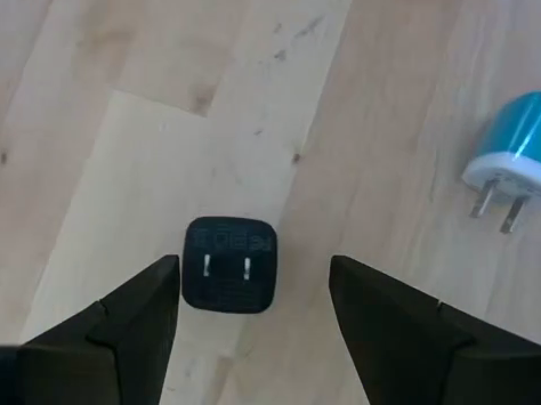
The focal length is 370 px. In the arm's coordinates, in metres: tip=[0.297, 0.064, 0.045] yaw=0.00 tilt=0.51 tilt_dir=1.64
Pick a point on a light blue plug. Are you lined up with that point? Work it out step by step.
Light blue plug: pixel (527, 148)
Going straight down, the gripper lands at: (252, 267)
Error right in the picture ~ 0.100 m
Error up in the picture ~ 0.042 m
Picture right, in the arm's axes = (cos(yaw), sin(yaw)) = (cos(0.00), sin(0.00)) = (1.000, 0.000)
Picture up, in the arm's axes = (-sin(yaw), cos(yaw)) = (0.000, 1.000)
Move = error right * picture right + error up * picture up = 0.100 * (1.000, 0.000) + 0.042 * (0.000, 1.000) = (0.100, 0.042) m
Target = tip + move = (0.297, 0.064) + (0.100, 0.042) = (0.397, 0.106) m
Length of the move = sqrt(0.100**2 + 0.042**2) = 0.108 m
Lined up (within 0.02 m)? 0.108 >= 0.02, so no
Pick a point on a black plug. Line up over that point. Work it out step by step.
Black plug: pixel (228, 265)
Going straight down, the gripper lands at: (252, 267)
Error right in the picture ~ -0.007 m
Error up in the picture ~ 0.001 m
Picture right, in the arm's axes = (cos(yaw), sin(yaw)) = (cos(0.00), sin(0.00)) = (1.000, 0.000)
Picture up, in the arm's axes = (-sin(yaw), cos(yaw)) = (0.000, 1.000)
Move = error right * picture right + error up * picture up = -0.007 * (1.000, 0.000) + 0.001 * (0.000, 1.000) = (-0.007, 0.001) m
Target = tip + move = (0.297, 0.064) + (-0.007, 0.001) = (0.290, 0.065) m
Length of the move = sqrt((-0.007)**2 + 0.001**2) = 0.007 m
Lined up to begin with (within 0.02 m)? 0.007 < 0.02, so yes
